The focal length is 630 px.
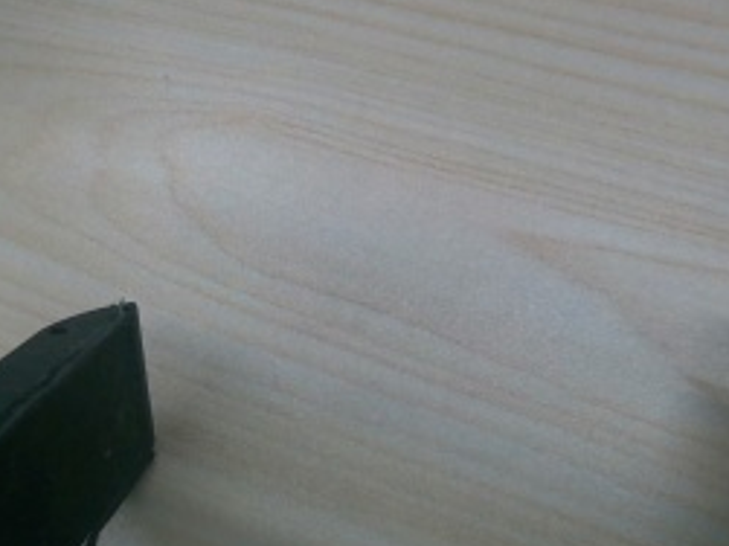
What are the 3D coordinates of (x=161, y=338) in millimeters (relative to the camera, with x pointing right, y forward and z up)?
(-34, 107, -11)

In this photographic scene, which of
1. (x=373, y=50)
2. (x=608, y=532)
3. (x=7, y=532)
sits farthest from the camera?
(x=373, y=50)

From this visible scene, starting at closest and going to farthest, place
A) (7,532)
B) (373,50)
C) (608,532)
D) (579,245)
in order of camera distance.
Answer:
(7,532) < (608,532) < (579,245) < (373,50)

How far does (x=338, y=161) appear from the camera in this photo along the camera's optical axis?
122 millimetres

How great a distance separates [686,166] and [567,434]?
0.193 feet

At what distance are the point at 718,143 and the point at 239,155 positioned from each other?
0.09m

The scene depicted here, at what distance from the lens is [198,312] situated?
0.11 meters

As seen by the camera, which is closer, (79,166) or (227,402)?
(227,402)

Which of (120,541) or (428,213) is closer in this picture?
(120,541)

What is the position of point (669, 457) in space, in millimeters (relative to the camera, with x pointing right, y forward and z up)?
(46, 93, -28)

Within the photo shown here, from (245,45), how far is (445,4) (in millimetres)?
45

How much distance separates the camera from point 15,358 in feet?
0.22

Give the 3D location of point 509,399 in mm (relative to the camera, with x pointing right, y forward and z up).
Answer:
(23, 99, -20)

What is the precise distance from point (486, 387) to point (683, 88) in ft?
0.25

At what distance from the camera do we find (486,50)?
0.439 ft

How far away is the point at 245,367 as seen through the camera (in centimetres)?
10.4

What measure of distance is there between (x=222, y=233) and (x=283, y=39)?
0.163ft

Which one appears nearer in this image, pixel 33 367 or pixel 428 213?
pixel 33 367

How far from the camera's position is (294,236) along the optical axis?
0.376 feet

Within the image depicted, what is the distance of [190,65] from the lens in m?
0.14

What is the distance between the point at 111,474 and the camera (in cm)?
7.3

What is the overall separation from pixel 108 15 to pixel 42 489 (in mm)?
117

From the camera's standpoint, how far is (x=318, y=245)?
0.11 m
